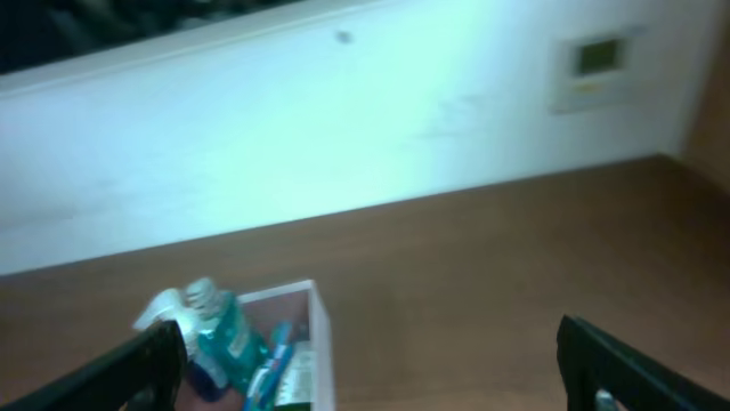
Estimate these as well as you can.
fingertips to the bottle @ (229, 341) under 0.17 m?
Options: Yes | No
No
